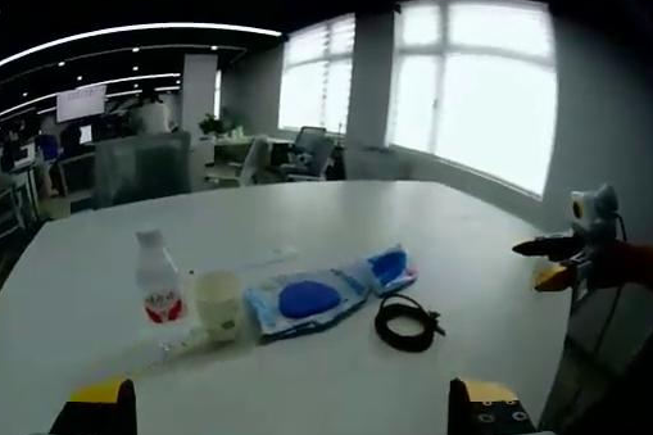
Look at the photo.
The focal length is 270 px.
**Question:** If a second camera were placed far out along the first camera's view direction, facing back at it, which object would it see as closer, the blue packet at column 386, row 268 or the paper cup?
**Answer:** the blue packet

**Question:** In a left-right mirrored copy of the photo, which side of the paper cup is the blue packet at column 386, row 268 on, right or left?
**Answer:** left

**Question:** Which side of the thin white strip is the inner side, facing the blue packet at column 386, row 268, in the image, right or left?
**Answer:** right

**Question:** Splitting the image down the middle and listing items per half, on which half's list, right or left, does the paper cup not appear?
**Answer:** right

